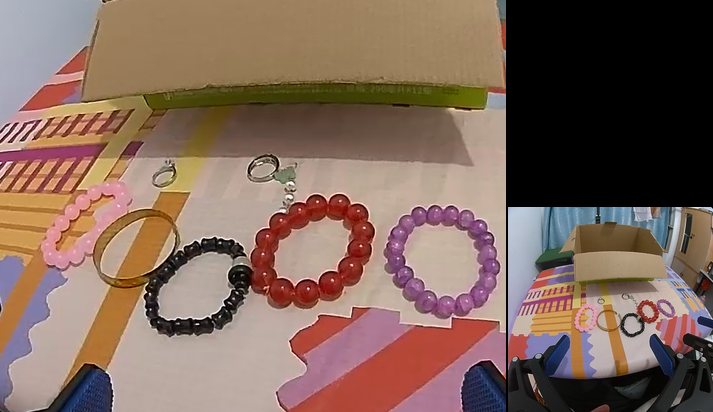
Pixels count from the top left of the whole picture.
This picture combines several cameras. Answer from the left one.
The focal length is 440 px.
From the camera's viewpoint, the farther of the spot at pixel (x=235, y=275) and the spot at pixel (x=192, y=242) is the spot at pixel (x=192, y=242).
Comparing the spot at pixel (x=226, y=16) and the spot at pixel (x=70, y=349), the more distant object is the spot at pixel (x=226, y=16).
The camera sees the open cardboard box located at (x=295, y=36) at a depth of 26 cm.
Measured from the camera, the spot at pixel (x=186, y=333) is 23 cm away.
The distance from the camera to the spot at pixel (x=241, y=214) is 28 cm.
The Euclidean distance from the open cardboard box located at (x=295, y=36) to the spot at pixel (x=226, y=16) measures 5 cm.
